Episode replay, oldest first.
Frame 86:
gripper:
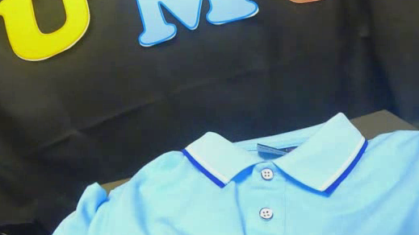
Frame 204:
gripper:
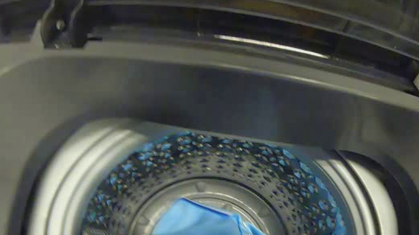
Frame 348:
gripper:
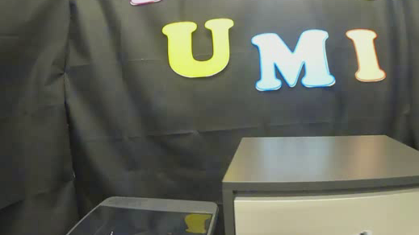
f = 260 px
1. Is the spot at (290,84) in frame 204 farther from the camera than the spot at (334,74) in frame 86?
No.
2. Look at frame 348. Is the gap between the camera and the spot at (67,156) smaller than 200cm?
Yes.
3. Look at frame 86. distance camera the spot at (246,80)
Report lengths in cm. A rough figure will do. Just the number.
77
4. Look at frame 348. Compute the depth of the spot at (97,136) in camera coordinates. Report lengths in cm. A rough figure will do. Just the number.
110
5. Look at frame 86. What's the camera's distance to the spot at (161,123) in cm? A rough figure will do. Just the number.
78
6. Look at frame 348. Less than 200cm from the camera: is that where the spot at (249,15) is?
Yes.
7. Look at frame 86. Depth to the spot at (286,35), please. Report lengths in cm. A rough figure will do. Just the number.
74
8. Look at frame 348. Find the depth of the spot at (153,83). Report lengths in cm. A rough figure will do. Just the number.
117
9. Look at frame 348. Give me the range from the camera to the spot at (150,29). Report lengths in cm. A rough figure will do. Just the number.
116
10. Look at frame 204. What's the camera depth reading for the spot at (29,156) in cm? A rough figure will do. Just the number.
14
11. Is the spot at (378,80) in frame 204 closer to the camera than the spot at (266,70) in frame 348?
Yes.
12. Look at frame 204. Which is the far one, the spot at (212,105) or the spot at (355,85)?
spot at (212,105)
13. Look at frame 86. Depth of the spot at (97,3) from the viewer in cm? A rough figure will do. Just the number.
67
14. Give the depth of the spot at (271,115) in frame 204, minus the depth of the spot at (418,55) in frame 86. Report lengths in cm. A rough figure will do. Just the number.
-46
